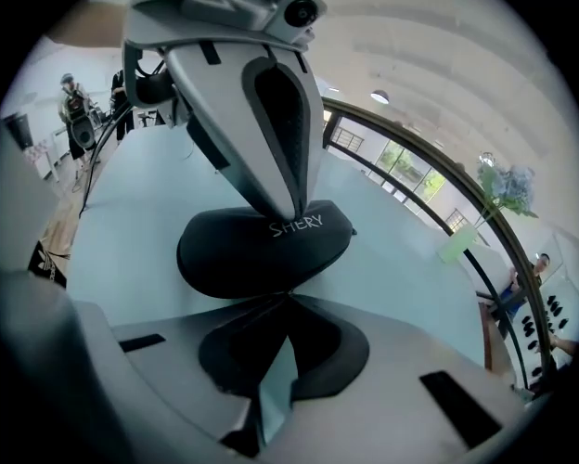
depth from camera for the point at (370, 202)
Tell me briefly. 330 millimetres from the camera.
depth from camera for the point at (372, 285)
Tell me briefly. 153 millimetres from the camera.
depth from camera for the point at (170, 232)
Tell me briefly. 119 millimetres from the camera.
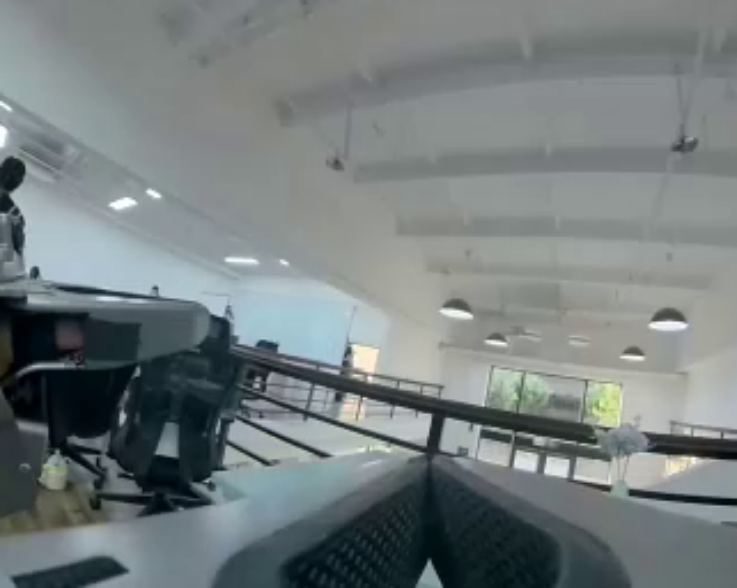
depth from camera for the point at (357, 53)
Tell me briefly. 2753 millimetres from the camera.
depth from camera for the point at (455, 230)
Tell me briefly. 5033 millimetres from the camera.
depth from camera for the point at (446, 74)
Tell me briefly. 2706 millimetres from the camera.
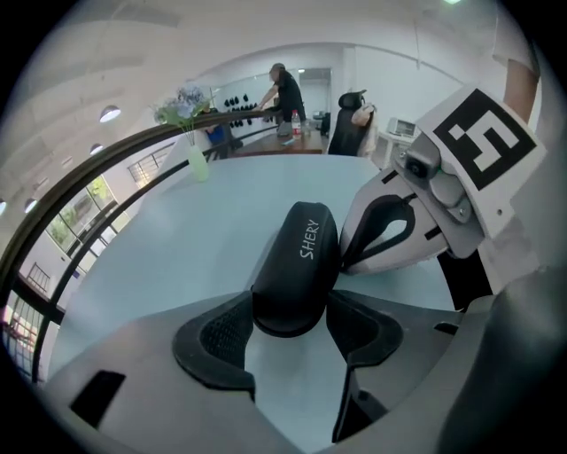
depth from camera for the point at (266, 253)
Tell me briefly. 186 millimetres from the camera.
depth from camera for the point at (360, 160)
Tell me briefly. 442 millimetres from the camera.
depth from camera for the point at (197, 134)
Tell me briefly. 1870 millimetres from the camera.
